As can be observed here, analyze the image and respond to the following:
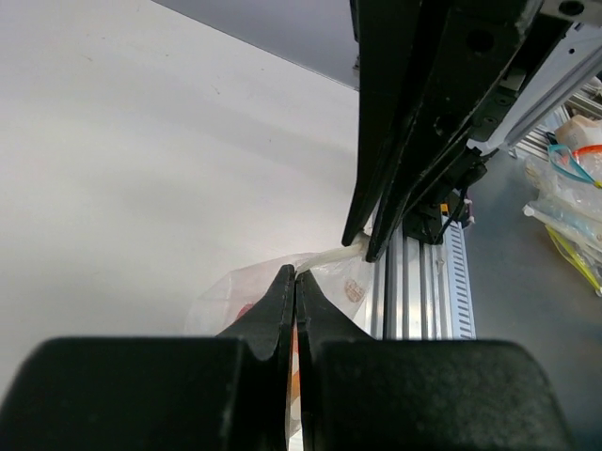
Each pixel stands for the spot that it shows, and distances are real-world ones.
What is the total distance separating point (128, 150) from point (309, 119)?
309mm

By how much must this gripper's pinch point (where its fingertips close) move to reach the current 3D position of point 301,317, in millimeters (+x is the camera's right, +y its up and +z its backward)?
(2, -3, 56)

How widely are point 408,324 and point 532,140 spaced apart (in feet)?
2.335

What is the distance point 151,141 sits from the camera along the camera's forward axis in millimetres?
501

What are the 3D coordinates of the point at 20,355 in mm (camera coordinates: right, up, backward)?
(-251, -113, -323)

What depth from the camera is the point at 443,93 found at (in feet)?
0.412

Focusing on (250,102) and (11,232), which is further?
(250,102)

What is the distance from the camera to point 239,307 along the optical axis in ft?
1.368

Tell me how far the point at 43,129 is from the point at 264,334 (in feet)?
1.672

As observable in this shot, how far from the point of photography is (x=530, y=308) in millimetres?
585

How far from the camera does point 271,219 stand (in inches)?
19.70

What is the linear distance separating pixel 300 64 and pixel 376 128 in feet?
2.182

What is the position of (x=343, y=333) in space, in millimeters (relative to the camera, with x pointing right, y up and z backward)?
(9, -23, -82)

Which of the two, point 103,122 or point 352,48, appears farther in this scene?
point 352,48

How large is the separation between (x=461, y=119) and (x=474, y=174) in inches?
17.23

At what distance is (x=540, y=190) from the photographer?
74.8cm

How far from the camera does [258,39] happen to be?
752 mm

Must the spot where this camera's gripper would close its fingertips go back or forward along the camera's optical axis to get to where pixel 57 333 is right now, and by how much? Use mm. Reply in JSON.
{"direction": "forward", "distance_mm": 193}

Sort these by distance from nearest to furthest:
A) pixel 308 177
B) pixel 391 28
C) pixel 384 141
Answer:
1. pixel 391 28
2. pixel 384 141
3. pixel 308 177

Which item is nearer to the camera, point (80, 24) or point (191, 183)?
point (191, 183)

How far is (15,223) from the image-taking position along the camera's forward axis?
1.251 feet

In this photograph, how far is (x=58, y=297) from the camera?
35.8 centimetres

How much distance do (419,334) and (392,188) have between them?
0.379 meters

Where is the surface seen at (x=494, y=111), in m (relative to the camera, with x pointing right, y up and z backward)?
(0.083, 0.051, -0.158)

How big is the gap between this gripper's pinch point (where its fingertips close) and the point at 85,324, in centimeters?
30.2

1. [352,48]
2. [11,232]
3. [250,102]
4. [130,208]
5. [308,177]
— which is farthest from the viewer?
[352,48]

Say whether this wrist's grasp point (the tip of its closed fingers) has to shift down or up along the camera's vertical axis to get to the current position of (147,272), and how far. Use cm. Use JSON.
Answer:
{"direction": "down", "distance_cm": 2.8}
